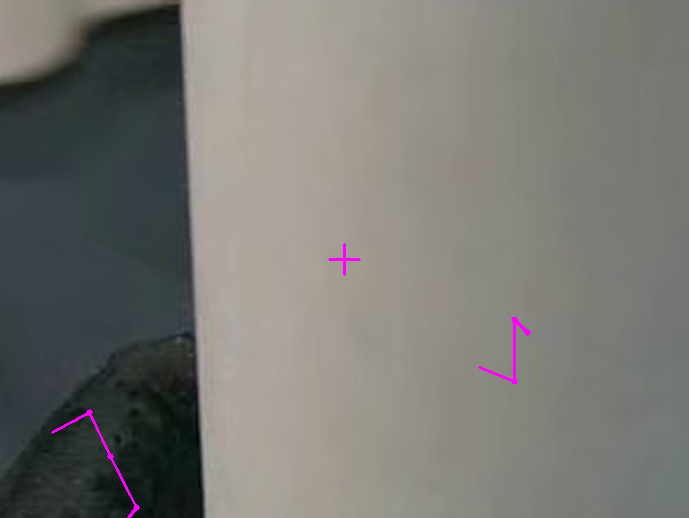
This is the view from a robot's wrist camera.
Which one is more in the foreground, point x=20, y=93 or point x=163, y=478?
Point x=163, y=478

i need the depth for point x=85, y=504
64 mm

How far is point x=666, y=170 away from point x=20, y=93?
216 mm

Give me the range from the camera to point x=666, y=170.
49 mm

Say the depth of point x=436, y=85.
50 mm

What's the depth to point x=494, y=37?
48 mm

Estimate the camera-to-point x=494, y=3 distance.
48 mm

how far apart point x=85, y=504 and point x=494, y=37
40 mm

